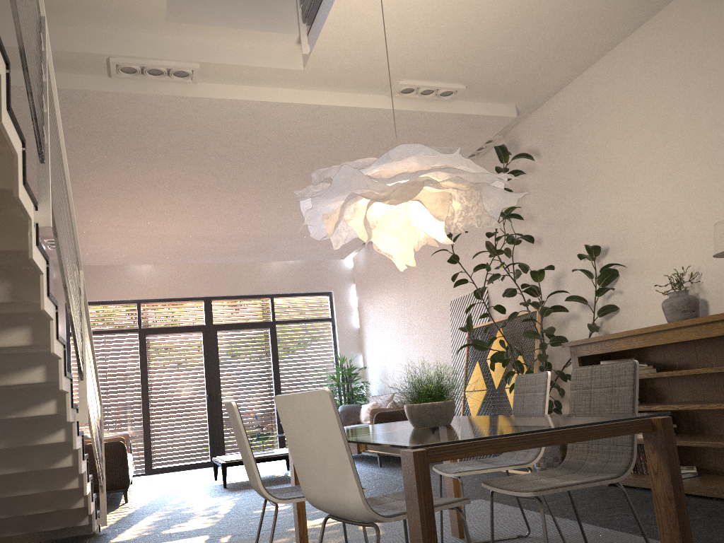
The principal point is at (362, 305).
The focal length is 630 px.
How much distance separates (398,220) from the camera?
111 inches

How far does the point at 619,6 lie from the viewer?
465 centimetres

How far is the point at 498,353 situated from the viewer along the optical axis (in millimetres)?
6281

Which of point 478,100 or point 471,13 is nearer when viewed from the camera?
point 471,13

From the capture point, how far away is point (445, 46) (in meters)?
4.95

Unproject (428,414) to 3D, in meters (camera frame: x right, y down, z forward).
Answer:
(0.30, 0.49, 2.80)

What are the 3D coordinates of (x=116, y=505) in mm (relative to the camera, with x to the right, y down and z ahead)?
(-2659, 2164, 6776)

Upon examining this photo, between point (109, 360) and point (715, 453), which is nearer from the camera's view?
point (715, 453)

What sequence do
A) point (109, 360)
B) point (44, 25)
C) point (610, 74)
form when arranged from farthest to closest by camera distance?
point (109, 360)
point (610, 74)
point (44, 25)

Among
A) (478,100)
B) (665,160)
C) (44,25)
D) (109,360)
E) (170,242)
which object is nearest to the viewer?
(44,25)

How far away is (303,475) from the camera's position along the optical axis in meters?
2.38

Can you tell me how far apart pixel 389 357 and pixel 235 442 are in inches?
121

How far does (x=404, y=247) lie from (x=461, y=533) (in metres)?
1.84

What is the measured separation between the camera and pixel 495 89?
575 centimetres

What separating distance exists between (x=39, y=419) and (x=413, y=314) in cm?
613

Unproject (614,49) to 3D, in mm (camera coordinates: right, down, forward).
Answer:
(2107, -2146, 5232)

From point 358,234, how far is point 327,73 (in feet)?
9.21

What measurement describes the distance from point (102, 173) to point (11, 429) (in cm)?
339

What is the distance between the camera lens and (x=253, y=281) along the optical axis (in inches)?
441

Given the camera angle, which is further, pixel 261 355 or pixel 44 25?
pixel 261 355

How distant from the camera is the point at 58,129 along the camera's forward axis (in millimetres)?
3305

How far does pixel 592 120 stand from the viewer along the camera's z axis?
5.51 meters

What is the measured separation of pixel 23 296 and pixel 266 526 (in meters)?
2.62
